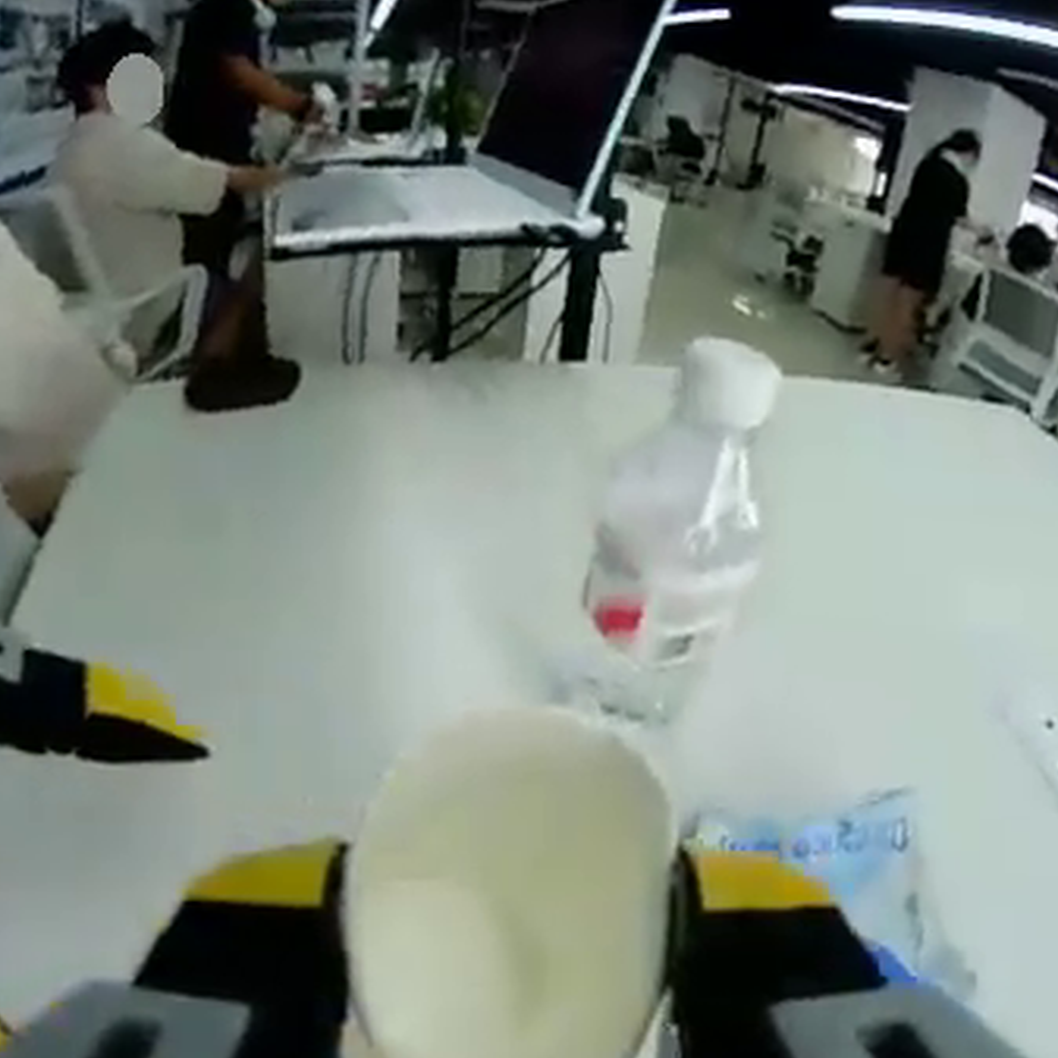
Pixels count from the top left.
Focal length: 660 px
**Give me the range from the camera to the paper cup at 510,861. Tell me briefly.**
About 4.3 inches.

**Give me the range from the camera to the bottle at 676,532. Tell me briefly.**
About 8.3 inches.

**Give me the range from the camera to the dark monitor at 585,48. Tell me briefly.**
About 18.4 inches.

**I'm wondering whether the bottle at 676,532 is less wide than 3.5 inches. Write 1 for yes and 0 for no.**
1

